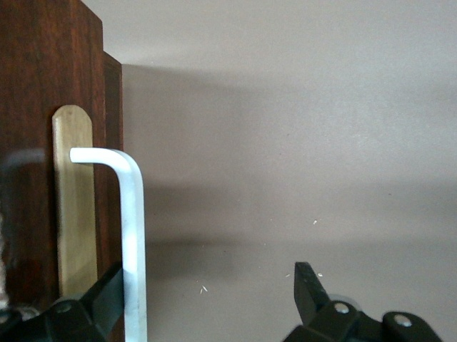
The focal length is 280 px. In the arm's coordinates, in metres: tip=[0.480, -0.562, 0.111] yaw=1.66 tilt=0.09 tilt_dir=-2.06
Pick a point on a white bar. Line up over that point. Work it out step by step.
White bar: at (133, 242)
Spot straight below the gripper: (230, 229)
Offset right in the picture ≈ -0.034 m
Offset up in the picture ≈ 0.030 m, ignoring height (the point only appears below the landing spot because of the viewpoint)
Picture right, in the arm's axes = (cos(yaw), sin(yaw)) = (cos(1.66), sin(1.66)) = (-0.089, 0.996)
Picture up, in the arm's axes = (-sin(yaw), cos(yaw)) = (-0.996, -0.089)
Move = offset right × picture right + offset up × picture up = -0.034 × (-0.089, 0.996) + 0.030 × (-0.996, -0.089) = (-0.027, -0.037) m
Goal = tip + move = (0.480, -0.562) + (-0.027, -0.037) = (0.453, -0.599) m
Distance to move = √((-0.027)² + (-0.037)²) = 0.046 m
Lined up to begin with (within 0.02 m)? 0.046 ≥ 0.02, so no
